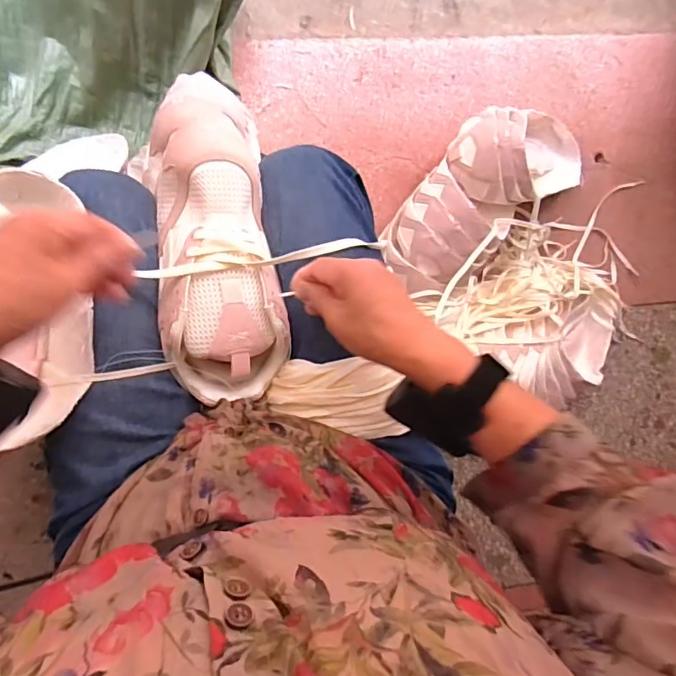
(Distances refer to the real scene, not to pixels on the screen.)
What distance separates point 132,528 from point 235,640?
17.2 centimetres

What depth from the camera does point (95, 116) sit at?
30.99 inches

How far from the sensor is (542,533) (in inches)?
11.86

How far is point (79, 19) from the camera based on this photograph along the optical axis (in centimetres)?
70.5

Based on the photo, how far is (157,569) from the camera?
8.97 inches

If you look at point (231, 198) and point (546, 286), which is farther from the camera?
point (546, 286)

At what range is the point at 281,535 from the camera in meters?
0.265

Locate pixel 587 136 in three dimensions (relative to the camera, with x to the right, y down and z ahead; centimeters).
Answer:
(47.2, -38.2, 93.4)

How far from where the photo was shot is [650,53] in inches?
37.00

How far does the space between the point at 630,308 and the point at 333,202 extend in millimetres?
769

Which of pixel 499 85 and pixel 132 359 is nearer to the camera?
pixel 132 359

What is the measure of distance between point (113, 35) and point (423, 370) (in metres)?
0.699

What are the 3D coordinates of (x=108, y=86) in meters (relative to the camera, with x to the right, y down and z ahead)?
(-0.355, -0.389, 0.765)

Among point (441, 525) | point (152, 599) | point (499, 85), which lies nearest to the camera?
point (152, 599)

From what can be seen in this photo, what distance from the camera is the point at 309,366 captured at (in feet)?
1.413

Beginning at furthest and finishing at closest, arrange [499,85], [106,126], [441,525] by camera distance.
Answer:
[499,85] → [106,126] → [441,525]

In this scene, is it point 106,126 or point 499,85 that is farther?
point 499,85

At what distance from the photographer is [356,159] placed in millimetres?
871

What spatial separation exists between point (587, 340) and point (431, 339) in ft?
2.424

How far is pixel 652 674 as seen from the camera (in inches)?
8.83

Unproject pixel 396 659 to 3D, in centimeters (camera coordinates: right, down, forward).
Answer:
(2.2, 12.1, 18.5)

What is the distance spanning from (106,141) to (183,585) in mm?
705

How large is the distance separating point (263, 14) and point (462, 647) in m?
0.963
